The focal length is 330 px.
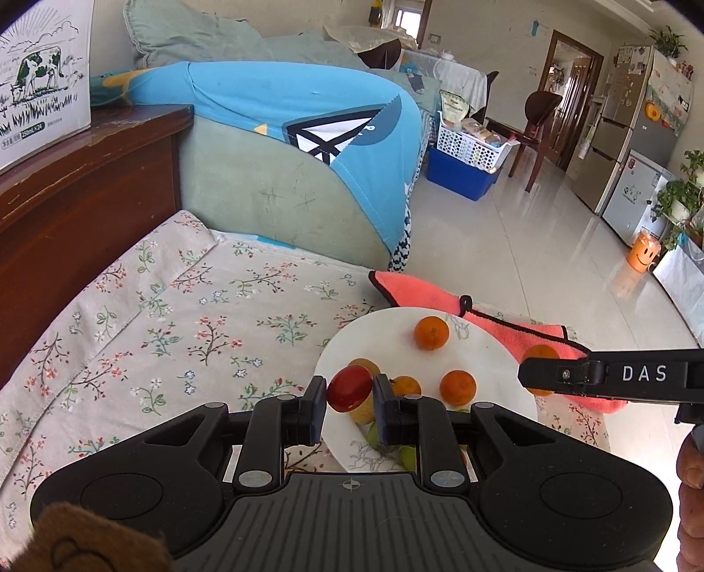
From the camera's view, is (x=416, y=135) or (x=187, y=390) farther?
(x=416, y=135)

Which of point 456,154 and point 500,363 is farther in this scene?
point 456,154

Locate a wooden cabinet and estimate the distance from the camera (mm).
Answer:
[88,194], 234 mm

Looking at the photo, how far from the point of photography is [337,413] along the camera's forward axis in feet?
0.805

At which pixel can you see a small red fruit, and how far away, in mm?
(350, 388), 148 mm

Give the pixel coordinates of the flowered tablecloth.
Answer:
[176,317]

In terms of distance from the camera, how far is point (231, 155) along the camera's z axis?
37.1 centimetres

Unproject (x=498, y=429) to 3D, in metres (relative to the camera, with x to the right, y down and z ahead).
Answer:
(0.040, 0.034, 0.079)

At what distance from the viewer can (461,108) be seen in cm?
137.2

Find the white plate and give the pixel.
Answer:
[493,352]

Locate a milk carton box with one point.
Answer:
(40, 79)

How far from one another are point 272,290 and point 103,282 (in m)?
0.190

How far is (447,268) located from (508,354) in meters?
0.798

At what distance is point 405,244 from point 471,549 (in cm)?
51.3

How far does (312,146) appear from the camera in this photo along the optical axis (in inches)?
13.54

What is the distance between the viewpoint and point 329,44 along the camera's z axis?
119.4 centimetres

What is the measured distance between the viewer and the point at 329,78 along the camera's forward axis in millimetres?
302

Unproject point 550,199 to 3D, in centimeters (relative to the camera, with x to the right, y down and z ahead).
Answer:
(156.3, -83.4, 217.0)

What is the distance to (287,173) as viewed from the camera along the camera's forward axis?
37.4 cm

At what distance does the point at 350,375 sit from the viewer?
15.1cm

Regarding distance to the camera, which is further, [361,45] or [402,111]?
[361,45]

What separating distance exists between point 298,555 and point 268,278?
0.350m
